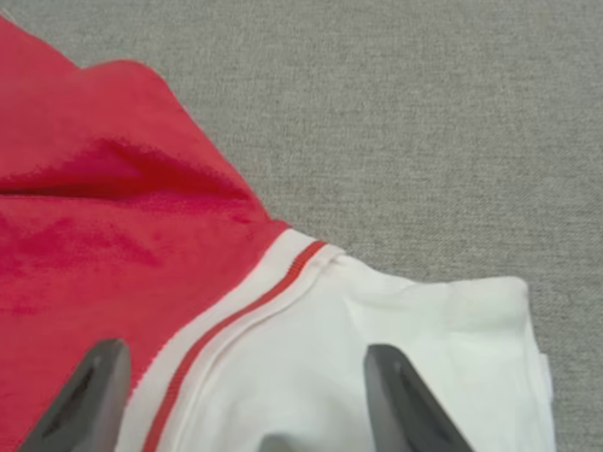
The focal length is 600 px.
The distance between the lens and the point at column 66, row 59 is 9.6 in.
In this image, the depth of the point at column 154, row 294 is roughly 6.5 in.
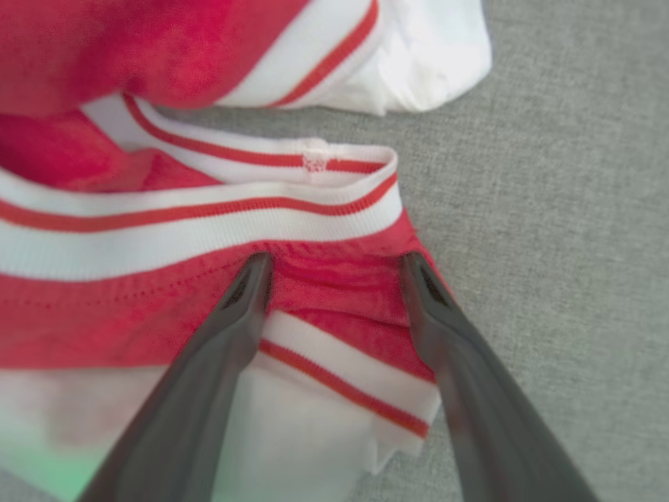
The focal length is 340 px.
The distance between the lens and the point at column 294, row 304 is 4.1 in.
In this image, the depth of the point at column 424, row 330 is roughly 3.3 in.
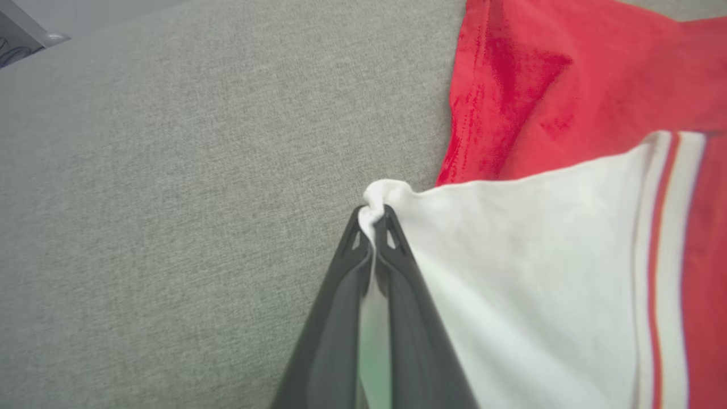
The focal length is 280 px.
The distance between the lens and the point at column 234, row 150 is 6.1 in.
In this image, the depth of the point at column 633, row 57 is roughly 6.3 in.
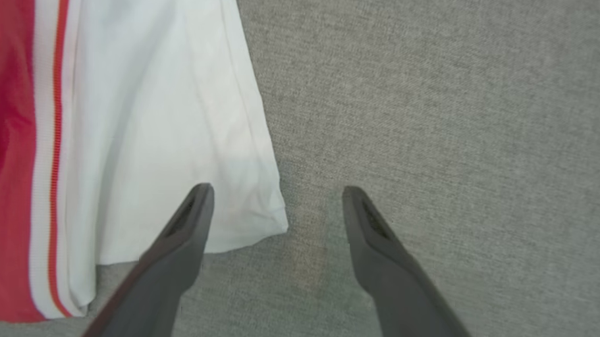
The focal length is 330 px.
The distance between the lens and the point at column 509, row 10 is 5.9 in.
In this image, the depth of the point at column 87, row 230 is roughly 4.7 in.
